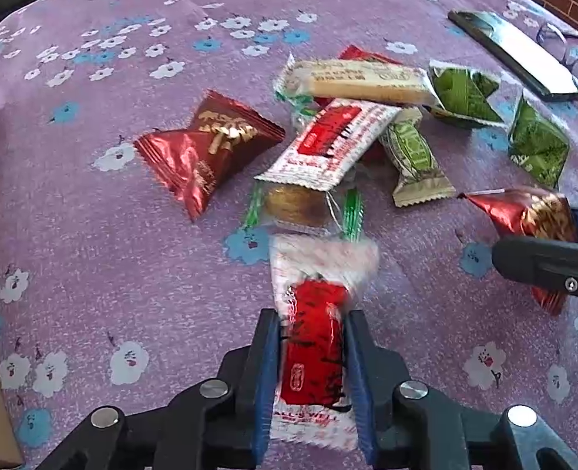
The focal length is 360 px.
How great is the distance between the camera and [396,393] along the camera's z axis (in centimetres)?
7.8

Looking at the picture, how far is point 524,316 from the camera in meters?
0.133

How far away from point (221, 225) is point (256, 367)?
0.087 meters

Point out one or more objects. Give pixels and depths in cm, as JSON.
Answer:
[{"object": "red foil packet", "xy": [210, 148], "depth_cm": 15.4}, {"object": "white-and-red bar", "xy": [332, 148], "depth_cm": 14.9}, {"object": "white-and-red snack packet", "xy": [315, 342], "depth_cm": 11.2}, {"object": "beige bar", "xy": [360, 82], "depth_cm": 18.2}]

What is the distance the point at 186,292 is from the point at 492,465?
127mm

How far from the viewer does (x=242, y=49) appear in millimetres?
259

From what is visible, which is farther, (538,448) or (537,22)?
(537,22)

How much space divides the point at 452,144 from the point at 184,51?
0.219 metres

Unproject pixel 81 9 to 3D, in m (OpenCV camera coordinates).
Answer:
(-0.295, -0.310, 0.369)

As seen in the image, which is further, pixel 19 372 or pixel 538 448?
pixel 19 372

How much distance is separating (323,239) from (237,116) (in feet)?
0.262

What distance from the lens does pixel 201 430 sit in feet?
0.221

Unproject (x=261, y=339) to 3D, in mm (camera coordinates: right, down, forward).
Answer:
(-8, 31, 103)

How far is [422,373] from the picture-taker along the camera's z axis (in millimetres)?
123

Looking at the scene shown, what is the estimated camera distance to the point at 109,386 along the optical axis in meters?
0.121

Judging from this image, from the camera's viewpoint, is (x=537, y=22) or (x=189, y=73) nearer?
(x=189, y=73)

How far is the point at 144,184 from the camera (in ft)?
0.592

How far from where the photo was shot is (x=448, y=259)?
15.1 centimetres
